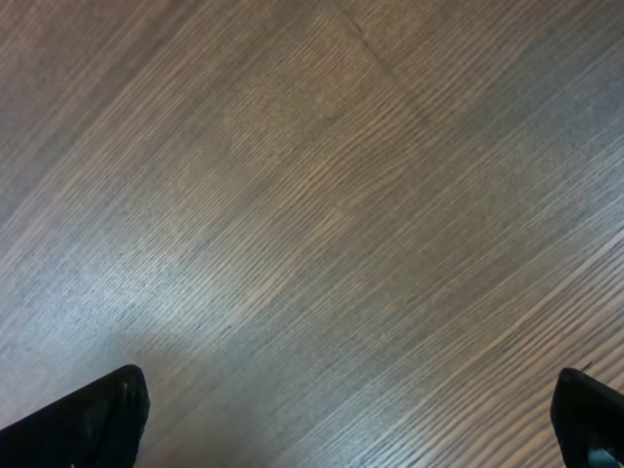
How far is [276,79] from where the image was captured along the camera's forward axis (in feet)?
0.820

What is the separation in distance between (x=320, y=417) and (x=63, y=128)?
0.804ft

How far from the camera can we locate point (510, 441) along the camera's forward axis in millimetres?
270

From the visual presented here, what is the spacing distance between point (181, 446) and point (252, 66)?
25.5 cm

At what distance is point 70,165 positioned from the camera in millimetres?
273

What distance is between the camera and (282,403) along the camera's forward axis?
0.284m

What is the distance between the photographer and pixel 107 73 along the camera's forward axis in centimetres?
26.1

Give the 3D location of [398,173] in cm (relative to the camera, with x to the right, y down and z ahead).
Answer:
(5.2, -3.6, 25.0)

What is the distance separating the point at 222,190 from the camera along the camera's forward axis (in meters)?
0.264

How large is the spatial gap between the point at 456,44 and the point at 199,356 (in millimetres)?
251

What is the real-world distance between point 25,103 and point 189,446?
0.800 ft

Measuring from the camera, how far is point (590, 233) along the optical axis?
243 millimetres

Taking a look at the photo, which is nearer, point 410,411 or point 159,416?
point 410,411

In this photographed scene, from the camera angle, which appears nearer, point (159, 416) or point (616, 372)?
point (616, 372)

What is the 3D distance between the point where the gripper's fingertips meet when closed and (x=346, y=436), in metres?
0.214

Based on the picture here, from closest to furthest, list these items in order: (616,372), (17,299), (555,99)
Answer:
(555,99), (616,372), (17,299)

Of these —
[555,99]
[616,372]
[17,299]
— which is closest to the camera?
[555,99]

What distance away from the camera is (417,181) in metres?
0.250

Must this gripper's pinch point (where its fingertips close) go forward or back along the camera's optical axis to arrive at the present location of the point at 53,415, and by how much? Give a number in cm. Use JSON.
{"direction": "back", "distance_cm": 2.2}

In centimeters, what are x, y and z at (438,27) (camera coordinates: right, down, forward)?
(7.3, -11.8, 23.5)

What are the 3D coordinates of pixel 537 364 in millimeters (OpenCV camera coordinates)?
(146, 85, 260)

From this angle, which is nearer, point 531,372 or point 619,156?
point 619,156

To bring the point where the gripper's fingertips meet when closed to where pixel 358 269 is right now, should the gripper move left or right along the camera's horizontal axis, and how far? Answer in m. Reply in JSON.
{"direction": "right", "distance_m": 0.021}

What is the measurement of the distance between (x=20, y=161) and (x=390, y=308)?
0.248m

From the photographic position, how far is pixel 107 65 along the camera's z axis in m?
0.260

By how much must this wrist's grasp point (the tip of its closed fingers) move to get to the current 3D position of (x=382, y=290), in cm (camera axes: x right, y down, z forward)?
(3.7, 0.1, 16.9)

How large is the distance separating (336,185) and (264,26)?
10.0cm
